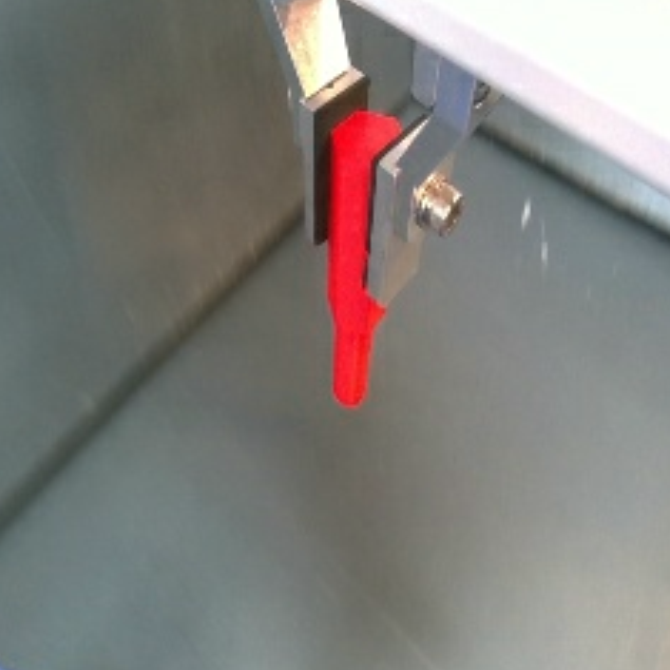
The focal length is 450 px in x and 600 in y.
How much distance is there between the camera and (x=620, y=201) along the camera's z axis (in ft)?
0.991

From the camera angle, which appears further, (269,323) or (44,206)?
(269,323)

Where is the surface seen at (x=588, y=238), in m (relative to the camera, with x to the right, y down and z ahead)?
(0.168, -0.048, 0.295)

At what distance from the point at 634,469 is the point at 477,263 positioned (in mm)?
119

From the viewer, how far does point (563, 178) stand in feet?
1.047

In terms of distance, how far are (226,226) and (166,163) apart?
0.135 feet

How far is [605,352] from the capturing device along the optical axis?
25.3 centimetres

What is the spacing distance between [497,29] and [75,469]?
0.228 m

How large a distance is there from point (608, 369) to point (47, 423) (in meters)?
0.291

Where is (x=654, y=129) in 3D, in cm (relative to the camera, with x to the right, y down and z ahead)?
(4.4, -2.1, 6.1)

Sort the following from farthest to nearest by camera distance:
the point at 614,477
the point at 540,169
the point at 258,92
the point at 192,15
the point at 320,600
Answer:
the point at 540,169
the point at 258,92
the point at 192,15
the point at 614,477
the point at 320,600

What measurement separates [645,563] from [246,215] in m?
0.244

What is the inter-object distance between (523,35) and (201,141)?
218 millimetres

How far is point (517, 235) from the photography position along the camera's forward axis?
295mm

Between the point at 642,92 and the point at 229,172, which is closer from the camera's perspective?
the point at 642,92

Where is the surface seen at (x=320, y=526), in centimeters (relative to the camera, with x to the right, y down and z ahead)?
(-0.7, 6.6, 20.5)

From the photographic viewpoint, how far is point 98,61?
221mm

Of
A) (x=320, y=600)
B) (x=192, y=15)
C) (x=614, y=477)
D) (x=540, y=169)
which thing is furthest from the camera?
(x=540, y=169)

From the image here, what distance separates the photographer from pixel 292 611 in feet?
0.617

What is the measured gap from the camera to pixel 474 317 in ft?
0.861

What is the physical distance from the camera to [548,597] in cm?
19.2

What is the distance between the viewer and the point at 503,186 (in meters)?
0.318

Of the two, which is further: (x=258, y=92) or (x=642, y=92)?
(x=258, y=92)
